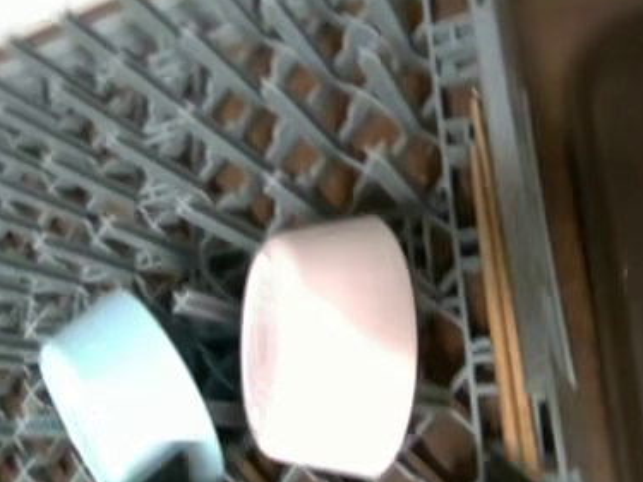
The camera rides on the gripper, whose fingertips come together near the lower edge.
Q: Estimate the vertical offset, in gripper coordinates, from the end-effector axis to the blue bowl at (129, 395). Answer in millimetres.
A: down: 88 millimetres
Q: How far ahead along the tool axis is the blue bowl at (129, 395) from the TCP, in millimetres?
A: 134 millimetres
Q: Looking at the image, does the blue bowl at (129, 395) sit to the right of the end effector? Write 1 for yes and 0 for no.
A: 0
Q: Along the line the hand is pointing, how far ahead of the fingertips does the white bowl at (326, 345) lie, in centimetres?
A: 10 centimetres
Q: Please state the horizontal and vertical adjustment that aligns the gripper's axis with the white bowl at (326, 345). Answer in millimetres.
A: left: 1 millimetre, down: 42 millimetres
